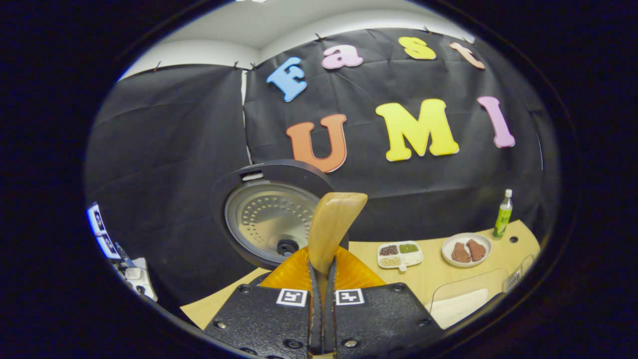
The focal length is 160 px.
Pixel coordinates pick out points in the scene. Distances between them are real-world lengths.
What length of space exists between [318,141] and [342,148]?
127mm

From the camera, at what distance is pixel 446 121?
498 mm

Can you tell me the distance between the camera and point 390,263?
1.379ft

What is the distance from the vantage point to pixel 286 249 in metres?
0.23

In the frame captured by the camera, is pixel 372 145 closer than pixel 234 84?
Yes

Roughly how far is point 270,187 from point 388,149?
0.61 meters

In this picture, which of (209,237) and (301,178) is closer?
(301,178)

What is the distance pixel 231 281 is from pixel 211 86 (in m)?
1.34

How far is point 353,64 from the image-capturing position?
23.38 inches

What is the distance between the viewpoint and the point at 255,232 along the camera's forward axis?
0.22m

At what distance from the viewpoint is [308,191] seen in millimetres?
170

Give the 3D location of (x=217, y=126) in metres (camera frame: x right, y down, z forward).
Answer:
(-0.566, -0.352, 0.702)

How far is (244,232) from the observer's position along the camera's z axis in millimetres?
221

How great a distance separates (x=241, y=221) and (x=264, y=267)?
10.9 centimetres

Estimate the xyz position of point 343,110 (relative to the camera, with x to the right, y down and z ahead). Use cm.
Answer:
(11.6, -38.9, 68.8)

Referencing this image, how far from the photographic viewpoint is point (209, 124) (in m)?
0.67

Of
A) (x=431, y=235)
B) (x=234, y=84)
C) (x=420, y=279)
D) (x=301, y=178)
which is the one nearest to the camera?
(x=301, y=178)
